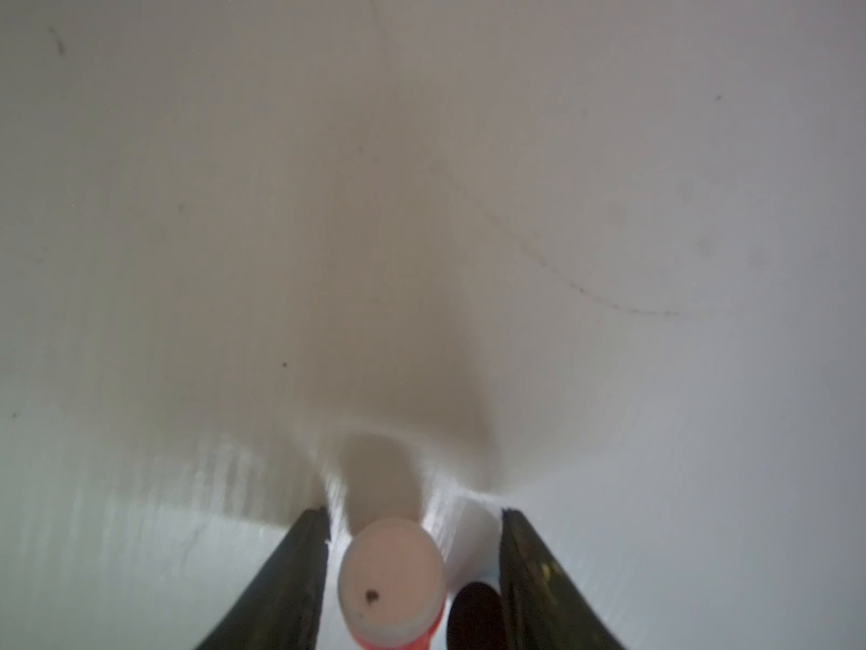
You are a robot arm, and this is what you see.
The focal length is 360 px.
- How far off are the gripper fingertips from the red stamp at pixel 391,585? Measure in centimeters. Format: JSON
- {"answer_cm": 1.4}
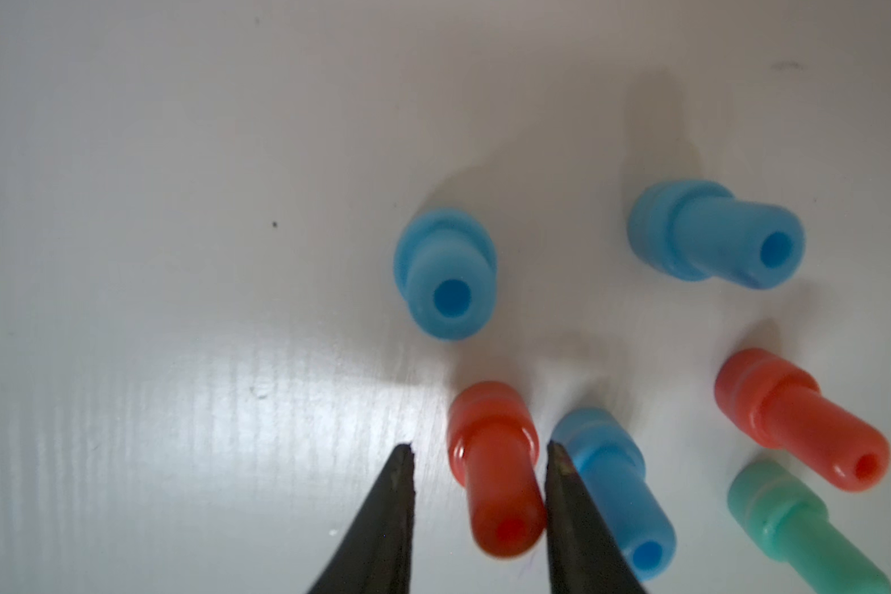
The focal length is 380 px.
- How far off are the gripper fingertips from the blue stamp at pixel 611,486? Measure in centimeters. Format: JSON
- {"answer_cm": 3.6}
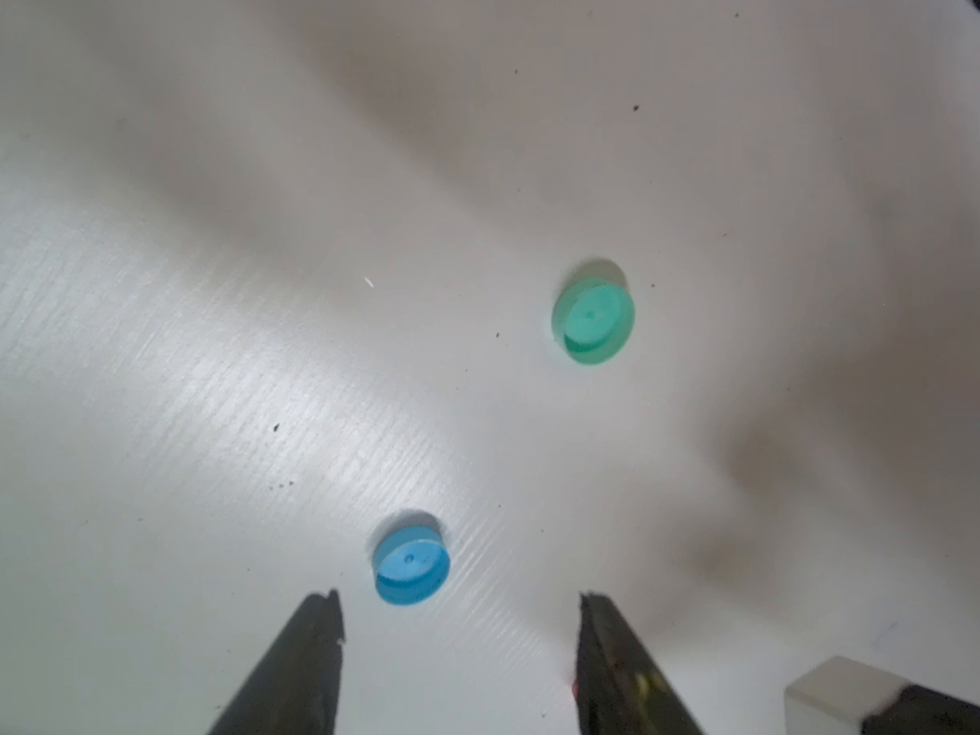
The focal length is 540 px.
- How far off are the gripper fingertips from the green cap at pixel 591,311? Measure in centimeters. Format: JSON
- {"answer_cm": 10.4}
